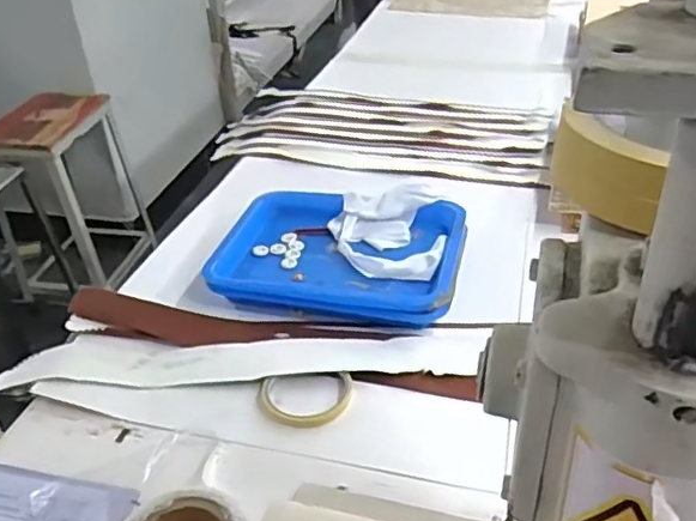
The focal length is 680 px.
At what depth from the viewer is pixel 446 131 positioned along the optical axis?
1.118 meters

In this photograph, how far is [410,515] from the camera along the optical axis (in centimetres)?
54.3

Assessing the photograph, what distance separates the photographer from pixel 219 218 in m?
0.919

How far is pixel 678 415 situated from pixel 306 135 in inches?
38.30

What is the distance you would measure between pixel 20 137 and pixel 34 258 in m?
0.390

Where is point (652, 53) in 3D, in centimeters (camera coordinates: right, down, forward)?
(8.1, -5.5, 18.2)

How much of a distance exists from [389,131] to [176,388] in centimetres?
62.8

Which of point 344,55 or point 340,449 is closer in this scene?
point 340,449

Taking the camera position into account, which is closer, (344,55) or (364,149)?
(364,149)

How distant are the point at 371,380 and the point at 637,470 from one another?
442mm

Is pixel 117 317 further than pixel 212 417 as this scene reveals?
Yes

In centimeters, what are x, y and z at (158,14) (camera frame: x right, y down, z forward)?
(-56.2, -73.0, 201.6)

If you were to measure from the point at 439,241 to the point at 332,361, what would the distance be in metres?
0.220

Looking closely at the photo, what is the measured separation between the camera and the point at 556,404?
252 mm

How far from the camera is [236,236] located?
83.3cm

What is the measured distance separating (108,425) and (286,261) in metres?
0.278

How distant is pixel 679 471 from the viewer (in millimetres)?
221

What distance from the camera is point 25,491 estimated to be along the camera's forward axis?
57.9cm

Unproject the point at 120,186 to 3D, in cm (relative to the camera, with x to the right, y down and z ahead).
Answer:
(-64.9, -21.2, 193.5)

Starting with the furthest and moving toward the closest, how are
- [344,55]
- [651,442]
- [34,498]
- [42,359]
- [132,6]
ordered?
[132,6] → [344,55] → [42,359] → [34,498] → [651,442]

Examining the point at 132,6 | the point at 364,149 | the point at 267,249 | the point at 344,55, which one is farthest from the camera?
the point at 132,6

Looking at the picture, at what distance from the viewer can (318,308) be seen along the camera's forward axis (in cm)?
75.5

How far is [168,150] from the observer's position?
84.10 inches
